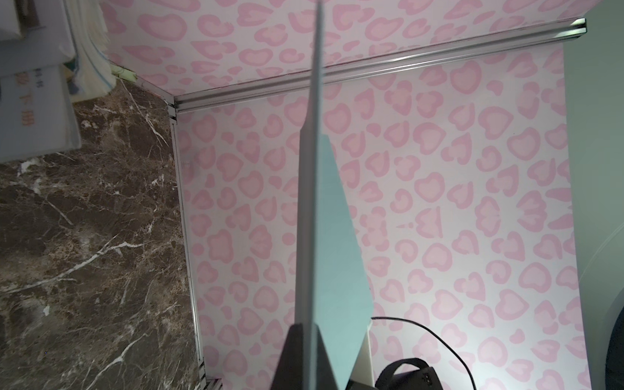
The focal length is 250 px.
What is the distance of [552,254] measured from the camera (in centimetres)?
61.1

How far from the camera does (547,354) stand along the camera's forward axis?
62.0 centimetres

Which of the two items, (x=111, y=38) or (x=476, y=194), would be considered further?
(x=476, y=194)

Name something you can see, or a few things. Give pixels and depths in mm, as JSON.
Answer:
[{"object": "book", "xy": [13, 128], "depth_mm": 109}]

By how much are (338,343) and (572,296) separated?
2.601ft

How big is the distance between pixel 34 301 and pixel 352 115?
637 millimetres

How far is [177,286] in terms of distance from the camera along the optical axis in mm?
553

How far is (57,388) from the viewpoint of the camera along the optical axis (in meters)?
0.306

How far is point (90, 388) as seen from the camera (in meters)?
0.347

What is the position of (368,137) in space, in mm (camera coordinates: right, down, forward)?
(141, -137, 633)

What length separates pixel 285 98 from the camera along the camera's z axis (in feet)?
2.125

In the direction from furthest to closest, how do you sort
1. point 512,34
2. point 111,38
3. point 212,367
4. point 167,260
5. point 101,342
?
point 212,367 → point 512,34 → point 167,260 → point 111,38 → point 101,342

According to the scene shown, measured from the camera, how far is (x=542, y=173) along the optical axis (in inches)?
23.78

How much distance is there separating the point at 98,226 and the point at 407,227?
63.2cm

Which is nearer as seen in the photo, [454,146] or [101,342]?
[101,342]

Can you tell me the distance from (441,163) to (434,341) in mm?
423

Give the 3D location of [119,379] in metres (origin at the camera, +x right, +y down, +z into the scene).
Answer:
(-0.312, 0.281, 0.393)

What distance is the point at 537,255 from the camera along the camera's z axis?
0.614 metres
